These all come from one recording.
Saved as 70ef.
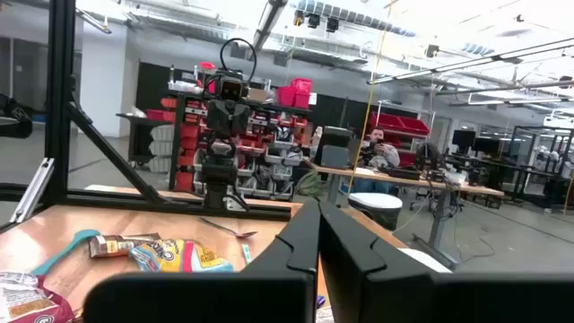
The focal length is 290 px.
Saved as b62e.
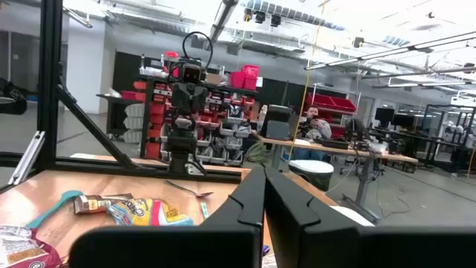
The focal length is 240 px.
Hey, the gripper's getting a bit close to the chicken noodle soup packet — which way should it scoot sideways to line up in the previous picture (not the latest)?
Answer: left
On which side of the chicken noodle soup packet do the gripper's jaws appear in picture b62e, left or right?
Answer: right
